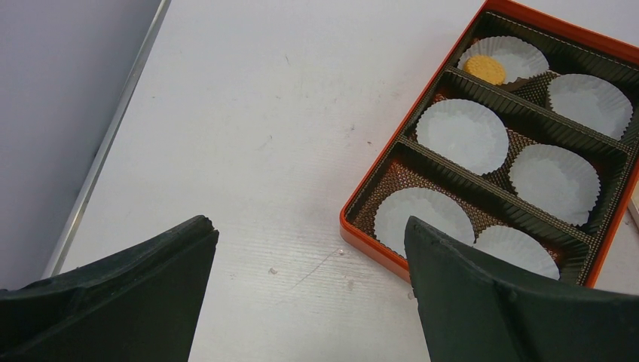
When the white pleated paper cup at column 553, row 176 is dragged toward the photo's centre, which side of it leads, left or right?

Left.

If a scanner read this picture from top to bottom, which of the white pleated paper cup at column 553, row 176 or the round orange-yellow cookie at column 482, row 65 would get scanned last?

The white pleated paper cup.

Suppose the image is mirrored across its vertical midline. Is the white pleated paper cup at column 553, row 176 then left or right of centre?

Left.

